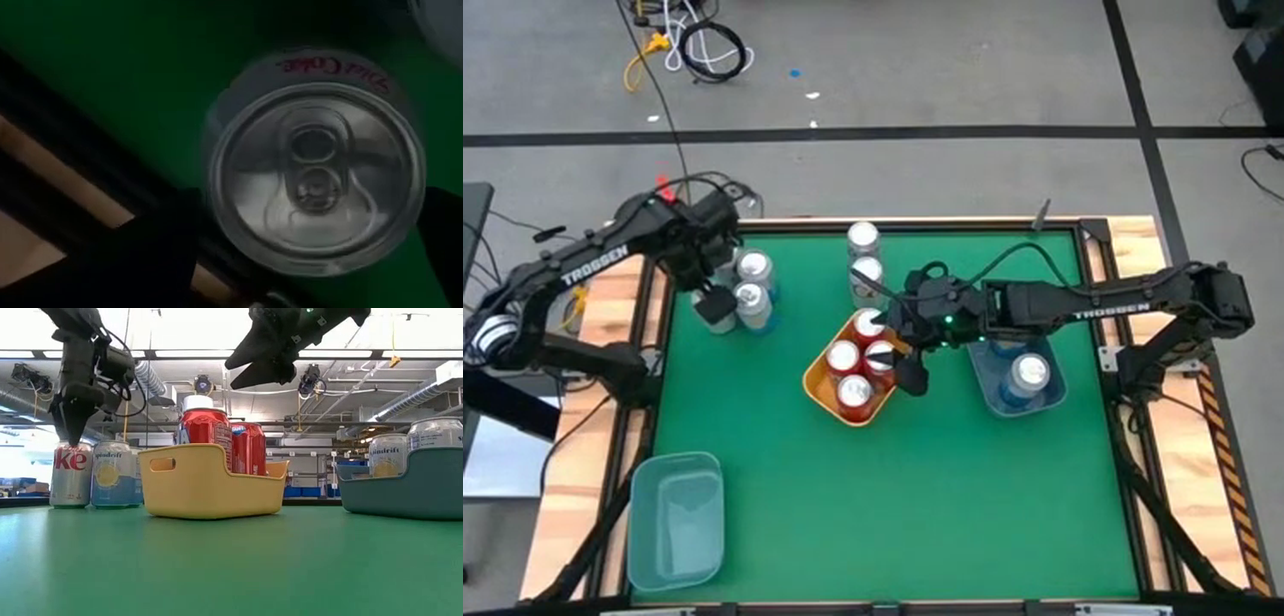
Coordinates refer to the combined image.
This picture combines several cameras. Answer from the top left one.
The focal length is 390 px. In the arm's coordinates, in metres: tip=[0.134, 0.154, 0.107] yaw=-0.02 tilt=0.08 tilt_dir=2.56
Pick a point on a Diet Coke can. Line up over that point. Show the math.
Diet Coke can: at (314, 165)
Spot straight below the gripper: (311, 207)
Offset right in the image ≈ 0.001 m
Offset up in the image ≈ 0.015 m
Image right, in the arm's axes = (cos(yaw), sin(yaw)) = (cos(-0.02), sin(-0.02)) = (1.000, -0.020)
Image up, in the arm's axes = (-sin(yaw), cos(yaw)) = (0.020, 1.000)
Move = offset right × image right + offset up × image up = 0.001 × (1.000, -0.020) + 0.015 × (0.020, 1.000) = (0.001, 0.015) m
New position = tip + move = (0.134, 0.154) + (0.001, 0.015) = (0.135, 0.169) m
Distance to move = √(0.001² + 0.015²) = 0.015 m
Lined up before moving (within 0.02 m)? 0.015 < 0.02, so yes
